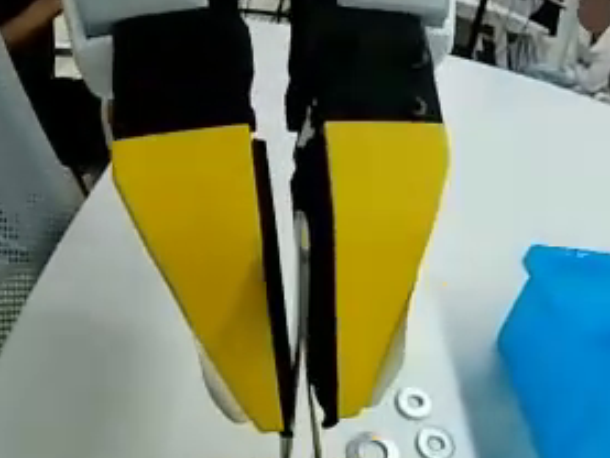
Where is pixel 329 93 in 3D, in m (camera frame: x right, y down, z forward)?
(0.004, -0.020, 0.068)

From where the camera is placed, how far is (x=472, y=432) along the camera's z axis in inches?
6.60

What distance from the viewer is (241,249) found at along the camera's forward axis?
63 millimetres

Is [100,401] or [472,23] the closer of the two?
[100,401]

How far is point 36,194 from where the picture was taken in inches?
9.15

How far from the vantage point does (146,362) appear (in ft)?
0.572

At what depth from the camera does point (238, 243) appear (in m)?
0.063

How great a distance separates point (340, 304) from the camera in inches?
2.58

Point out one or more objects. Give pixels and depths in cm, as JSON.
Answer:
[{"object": "person", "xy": [600, 38], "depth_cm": 183.4}]

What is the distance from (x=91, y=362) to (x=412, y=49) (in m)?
0.165

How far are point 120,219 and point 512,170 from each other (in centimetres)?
32.1

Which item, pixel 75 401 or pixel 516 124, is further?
pixel 516 124

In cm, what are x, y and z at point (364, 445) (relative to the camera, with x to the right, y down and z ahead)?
(2.2, 8.0, 15.9)

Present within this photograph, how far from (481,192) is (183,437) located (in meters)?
0.277

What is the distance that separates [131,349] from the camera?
0.178 meters

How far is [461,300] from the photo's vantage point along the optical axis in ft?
0.765

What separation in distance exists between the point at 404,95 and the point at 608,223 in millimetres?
365

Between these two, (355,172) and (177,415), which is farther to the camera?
(177,415)
